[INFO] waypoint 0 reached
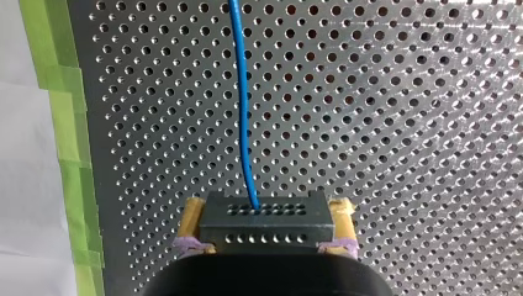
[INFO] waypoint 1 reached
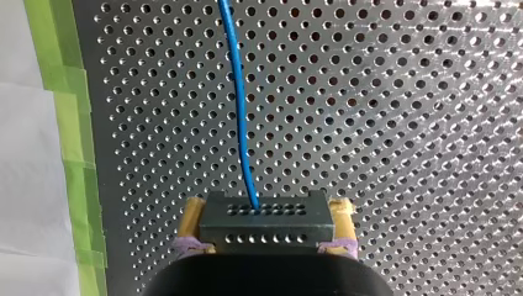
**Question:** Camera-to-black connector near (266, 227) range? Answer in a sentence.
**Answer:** I'd say 0.112 m.

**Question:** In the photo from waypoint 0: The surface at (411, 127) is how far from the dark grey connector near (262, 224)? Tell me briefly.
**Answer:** Straight line: 0.297 m.

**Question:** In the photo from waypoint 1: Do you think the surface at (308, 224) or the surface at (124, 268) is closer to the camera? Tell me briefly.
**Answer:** The surface at (308, 224).

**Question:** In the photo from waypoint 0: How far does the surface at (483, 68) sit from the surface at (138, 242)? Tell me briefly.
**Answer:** Best guess: 0.419 m.

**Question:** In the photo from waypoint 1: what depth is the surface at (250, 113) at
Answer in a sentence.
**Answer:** It's roughly 0.385 m from the lens.

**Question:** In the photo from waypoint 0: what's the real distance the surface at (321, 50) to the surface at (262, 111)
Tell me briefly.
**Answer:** Best guess: 0.083 m.

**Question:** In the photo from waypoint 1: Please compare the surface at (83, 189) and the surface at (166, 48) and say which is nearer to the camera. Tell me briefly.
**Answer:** The surface at (166, 48).

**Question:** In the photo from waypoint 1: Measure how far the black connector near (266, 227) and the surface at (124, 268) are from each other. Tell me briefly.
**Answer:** approx 0.434 m

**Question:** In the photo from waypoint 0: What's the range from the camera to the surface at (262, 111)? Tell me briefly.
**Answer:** Maybe 0.377 m.

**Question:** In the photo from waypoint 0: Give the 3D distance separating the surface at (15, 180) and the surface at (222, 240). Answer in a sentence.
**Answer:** They're about 0.446 m apart.

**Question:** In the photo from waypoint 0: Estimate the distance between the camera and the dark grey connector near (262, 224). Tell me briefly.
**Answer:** Approximately 0.112 m.

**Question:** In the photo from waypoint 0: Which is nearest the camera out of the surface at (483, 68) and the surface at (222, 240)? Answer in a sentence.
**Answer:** The surface at (222, 240) is closer.

